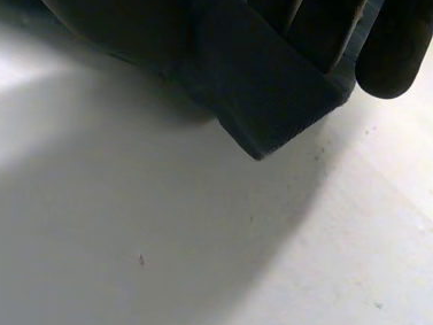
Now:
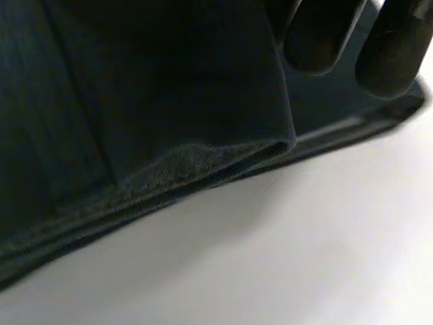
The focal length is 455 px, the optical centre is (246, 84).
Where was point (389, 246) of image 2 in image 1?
out of view
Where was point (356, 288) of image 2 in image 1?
out of view
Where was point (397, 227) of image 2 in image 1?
out of view
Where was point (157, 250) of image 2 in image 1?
[226, 281]
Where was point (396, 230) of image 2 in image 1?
out of view
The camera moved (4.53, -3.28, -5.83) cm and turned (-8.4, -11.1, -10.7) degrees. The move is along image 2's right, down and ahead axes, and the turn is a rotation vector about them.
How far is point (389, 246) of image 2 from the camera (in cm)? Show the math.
Same point in image 1: out of view, so can't triangulate
Depth by eye ≈ 23.0 cm
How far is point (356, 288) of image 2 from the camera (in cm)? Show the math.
Same point in image 1: out of view, so can't triangulate
Depth by eye ≈ 20.9 cm
